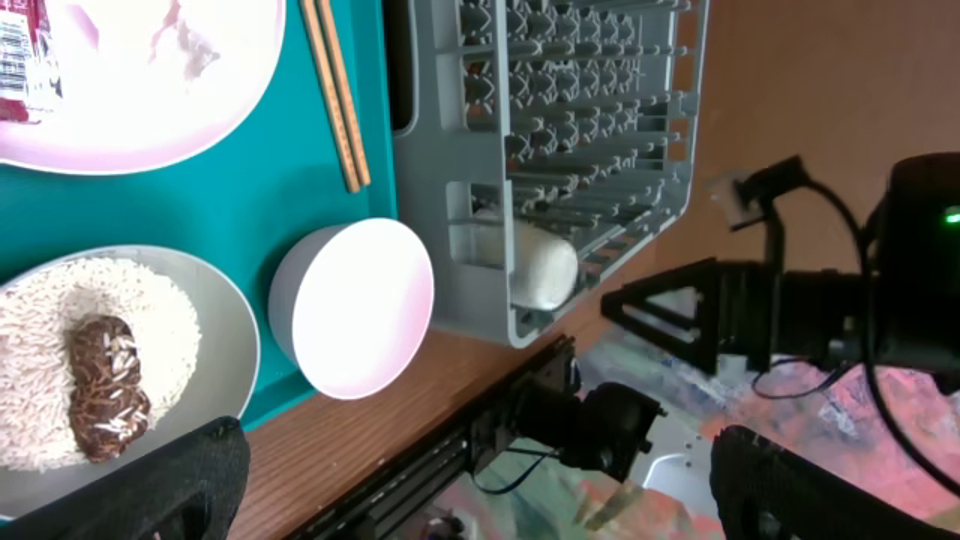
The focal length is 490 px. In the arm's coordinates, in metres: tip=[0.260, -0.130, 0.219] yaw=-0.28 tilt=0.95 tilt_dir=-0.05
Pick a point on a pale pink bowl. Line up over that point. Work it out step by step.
Pale pink bowl: pixel (351, 290)
Where the gripper would land: (94, 265)
Gap right in the image ≈ 0.149 m
Gap up in the image ≈ -0.050 m
Image right, in the arm's axes = (cos(yaw), sin(yaw)) = (cos(-0.28), sin(-0.28)) = (0.961, -0.276)
Image up, in the arm's axes = (-sin(yaw), cos(yaw)) = (0.276, 0.961)
Move = gap right × image right + gap up × image up = 0.149 × (0.961, -0.276) + (-0.050) × (0.276, 0.961) = (0.129, -0.089) m
Goal = tip + move = (0.260, -0.130) + (0.129, -0.089) = (0.389, -0.219) m
Distance to move = √(0.129² + (-0.089)²) = 0.157 m
Already lined up (within 0.02 m)? 0.157 ≥ 0.02, so no
